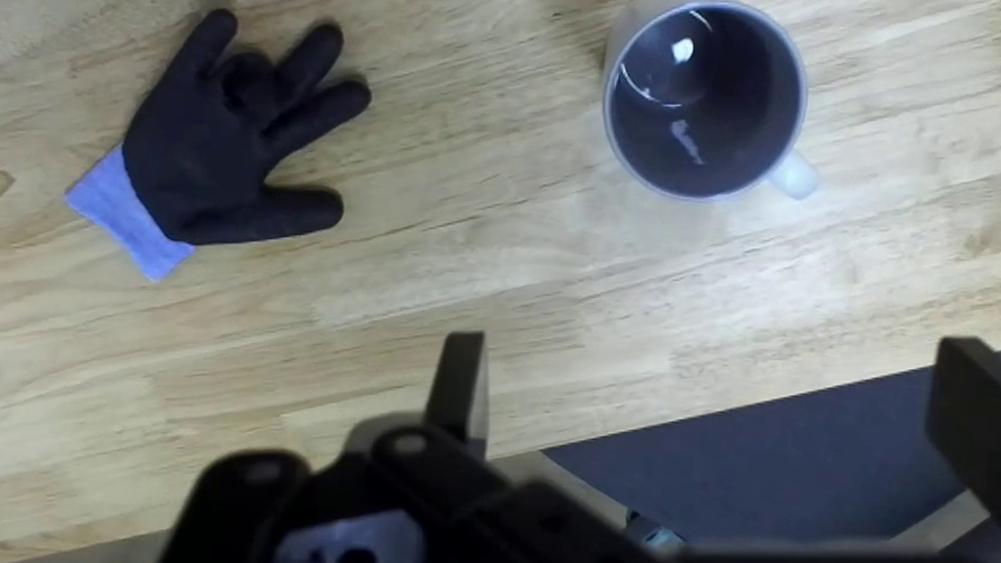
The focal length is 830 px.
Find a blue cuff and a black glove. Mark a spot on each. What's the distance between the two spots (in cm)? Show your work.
Blue cuff: pixel (99, 195), depth ≈ 48.6 cm
Black glove: pixel (230, 113), depth ≈ 45.4 cm
Offset across the image ≈ 9.9 cm
Depth offset = 48.6 − 45.4 = 3.2 cm
Total distance = √(offset across the image² + depth offset²) = √(9.9² + 3.2²) = 10.4 cm
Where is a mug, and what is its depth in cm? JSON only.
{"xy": [707, 88], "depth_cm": 45.6}
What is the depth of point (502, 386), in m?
0.546
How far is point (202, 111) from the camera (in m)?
0.454
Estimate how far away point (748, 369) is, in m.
0.541
